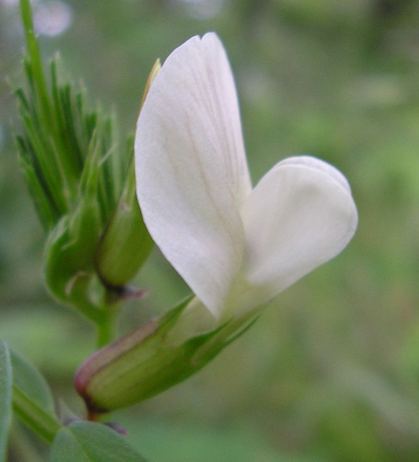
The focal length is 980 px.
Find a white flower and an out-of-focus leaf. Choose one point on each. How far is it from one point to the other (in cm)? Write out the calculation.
White flower: at (221, 190), depth ≈ 6.0 cm
Out-of-focus leaf: at (32, 382), depth ≈ 6.8 cm
Offset across the image ≈ 1.8 cm
Depth offset = 6.8 - 6.0 = 0.8 cm
Straight-line distance = sqrt(offset across the image^2 + depth offset^2) = sqrt(1.8^2 + 0.8^2) = 2.0 cm
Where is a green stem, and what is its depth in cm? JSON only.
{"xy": [34, 416], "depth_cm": 6.2}
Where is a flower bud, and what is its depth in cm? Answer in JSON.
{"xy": [126, 229], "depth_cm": 6.4}
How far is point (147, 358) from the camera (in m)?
0.064
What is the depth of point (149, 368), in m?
0.064
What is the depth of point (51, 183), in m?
0.067
